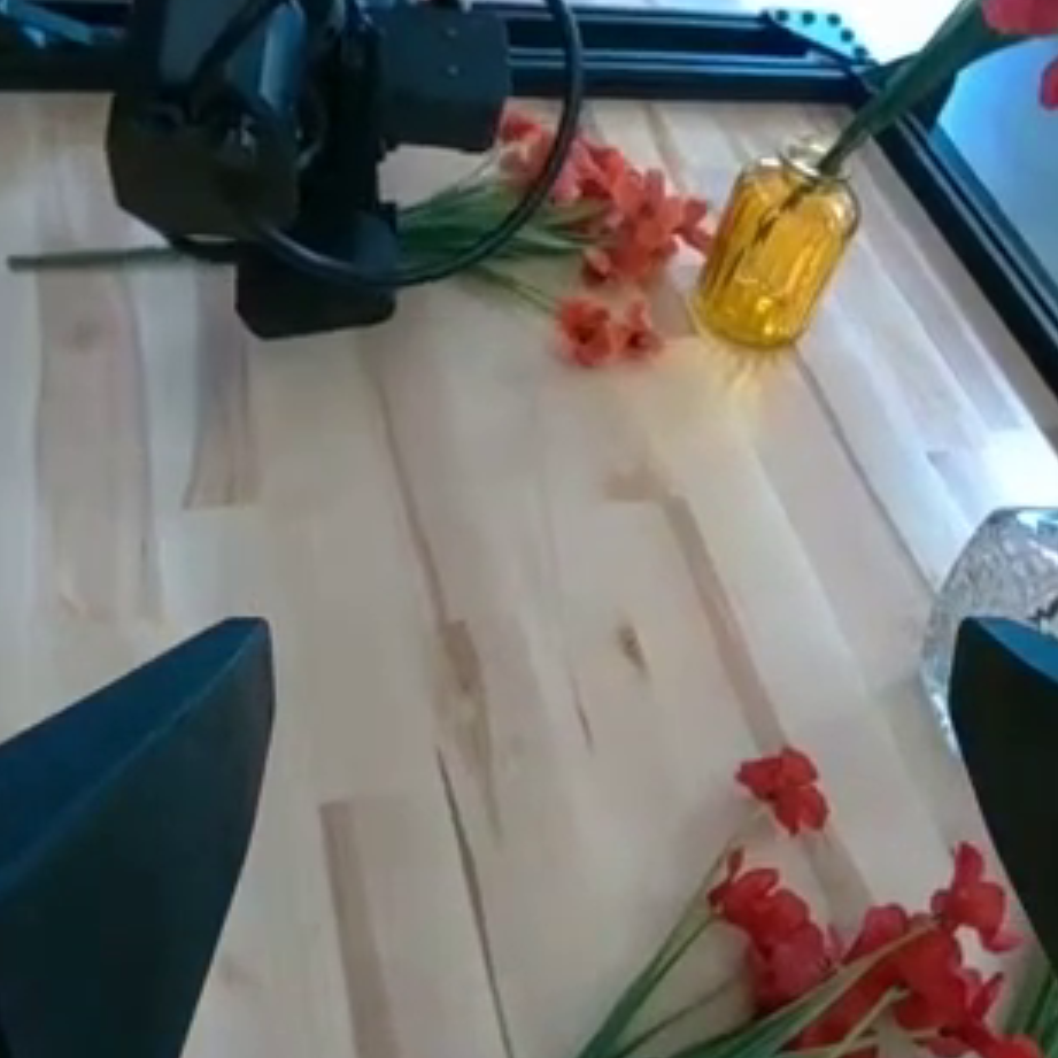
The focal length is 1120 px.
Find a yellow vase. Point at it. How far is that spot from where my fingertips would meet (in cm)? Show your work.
Where the fingertips would meet: pixel (645, 676), depth: about 10.9 cm
Yellow vase: pixel (790, 222), depth: about 51.5 cm
Ahead = object depth - fingertip depth = 51.5 - 10.9 = 40.6 cm
Right of the fingertips: about 10.6 cm
Down from the fingertips: about -13.9 cm
Total distance = sqrt(ahead^2 + right^2 + down^2) = sqrt(40.6^2 + 10.6^2 + (-13.9)^2) = 44.2 cm
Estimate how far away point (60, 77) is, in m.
0.579
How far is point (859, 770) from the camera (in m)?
0.421
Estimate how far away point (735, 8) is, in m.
0.766
